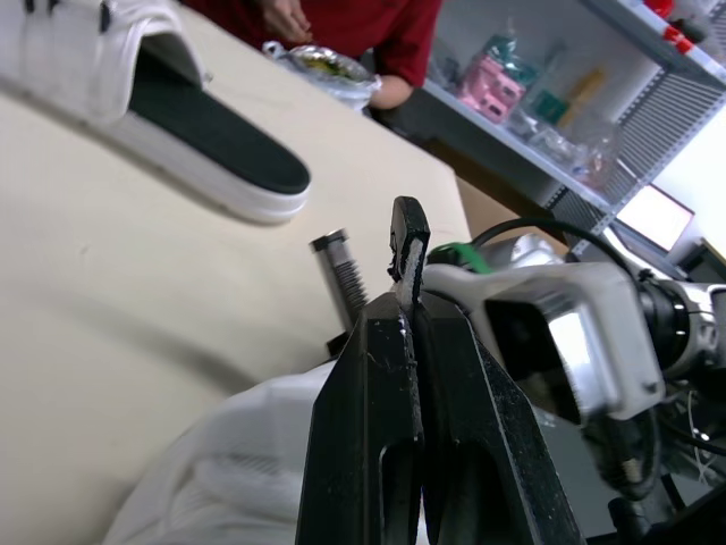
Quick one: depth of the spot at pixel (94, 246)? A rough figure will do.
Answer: about 20 centimetres
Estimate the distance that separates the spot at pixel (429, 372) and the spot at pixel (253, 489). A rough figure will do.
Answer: about 6 centimetres
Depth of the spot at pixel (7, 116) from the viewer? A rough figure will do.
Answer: about 23 centimetres
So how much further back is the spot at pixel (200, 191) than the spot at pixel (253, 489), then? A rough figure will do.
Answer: about 16 centimetres
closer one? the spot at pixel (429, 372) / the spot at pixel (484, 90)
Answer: the spot at pixel (429, 372)
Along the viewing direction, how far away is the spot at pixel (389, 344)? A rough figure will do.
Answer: about 7 centimetres
